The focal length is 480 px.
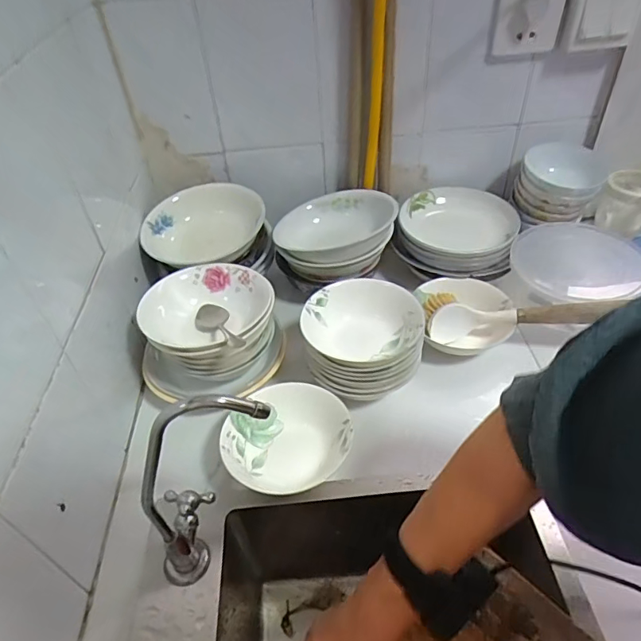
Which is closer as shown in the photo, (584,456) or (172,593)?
(584,456)

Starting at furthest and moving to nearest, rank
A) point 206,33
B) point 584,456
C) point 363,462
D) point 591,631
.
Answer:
1. point 206,33
2. point 363,462
3. point 591,631
4. point 584,456

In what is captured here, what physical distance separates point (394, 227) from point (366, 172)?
156mm

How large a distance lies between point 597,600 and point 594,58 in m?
0.664

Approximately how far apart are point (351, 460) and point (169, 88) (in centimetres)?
57.2

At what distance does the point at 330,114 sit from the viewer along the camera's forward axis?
2.329 feet

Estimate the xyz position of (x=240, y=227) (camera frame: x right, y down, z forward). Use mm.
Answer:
(-119, -138, 722)

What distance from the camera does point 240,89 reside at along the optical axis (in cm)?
71.4

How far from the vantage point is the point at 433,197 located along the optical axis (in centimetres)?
80.7

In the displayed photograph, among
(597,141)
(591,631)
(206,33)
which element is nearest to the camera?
(591,631)

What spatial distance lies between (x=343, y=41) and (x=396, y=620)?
2.156 feet

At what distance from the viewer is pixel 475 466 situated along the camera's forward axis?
0.348 m

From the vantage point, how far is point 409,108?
0.711 m

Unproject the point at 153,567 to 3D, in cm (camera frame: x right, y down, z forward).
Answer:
(-15.9, 23.6, 46.3)

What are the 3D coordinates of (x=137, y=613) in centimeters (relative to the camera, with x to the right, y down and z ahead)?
(-16.3, 26.1, 43.1)

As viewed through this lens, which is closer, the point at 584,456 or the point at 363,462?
the point at 584,456

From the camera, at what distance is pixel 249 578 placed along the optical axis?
0.606 meters

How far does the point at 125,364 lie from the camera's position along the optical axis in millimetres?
582

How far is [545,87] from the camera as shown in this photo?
2.207 ft

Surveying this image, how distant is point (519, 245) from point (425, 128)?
24.4 centimetres

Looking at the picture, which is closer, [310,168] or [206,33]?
[206,33]

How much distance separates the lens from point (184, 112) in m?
0.720

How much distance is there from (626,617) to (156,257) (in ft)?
2.117
